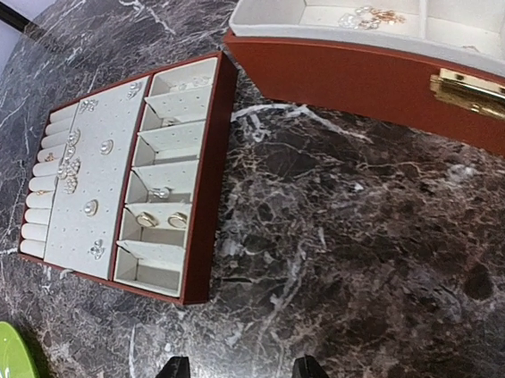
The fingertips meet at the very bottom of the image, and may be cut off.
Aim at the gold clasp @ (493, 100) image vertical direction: up
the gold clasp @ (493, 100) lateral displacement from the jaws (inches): right by 3.7
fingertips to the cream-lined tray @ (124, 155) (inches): left by 3.1, up by 1.6 and forward by 5.1
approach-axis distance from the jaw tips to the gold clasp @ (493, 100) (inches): 1.1
